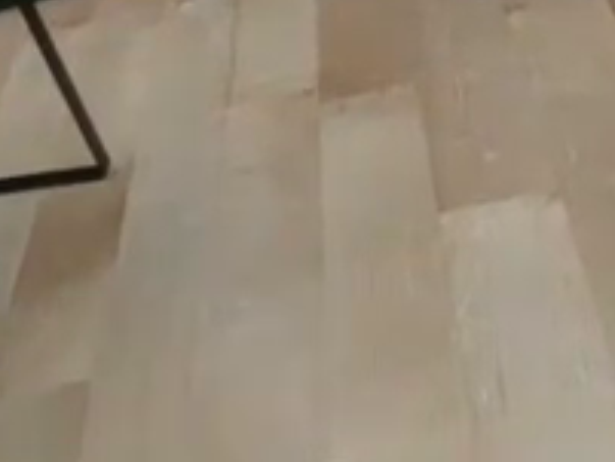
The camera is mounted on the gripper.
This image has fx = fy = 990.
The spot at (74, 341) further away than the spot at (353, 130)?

No

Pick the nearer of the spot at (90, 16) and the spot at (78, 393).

The spot at (78, 393)

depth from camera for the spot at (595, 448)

30.6 centimeters

